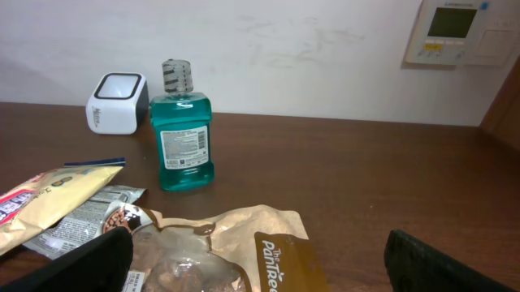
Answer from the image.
**Question:** Quick one, camera's view: which side of the barcode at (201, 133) is farther from the gripper, left or right?
1: left
2: right
**Answer:** 1

**Question:** After mirroring the image left-to-right, would the snack packet at (44, 199) sit to the right or left of the barcode?
1: left
2: right
**Answer:** 2

**Question:** To shove the blue bottle at (181, 113) toward the middle of the image, which side of it do you press on, left or right?
1: right
2: left
**Answer:** 2

**Question:** Suppose a calibration error shifted a marker from the blue bottle at (181, 113) to the snack packet at (44, 199). In which direction is the shift, left or right?
1: right
2: left
**Answer:** 2

**Question:** In pixel coordinates with the origin at the top-left and y increasing downward, which has the larger y value: the blue bottle at (181, 113) or the snack packet at (44, 199)?
1: the blue bottle
2: the snack packet
**Answer:** 2

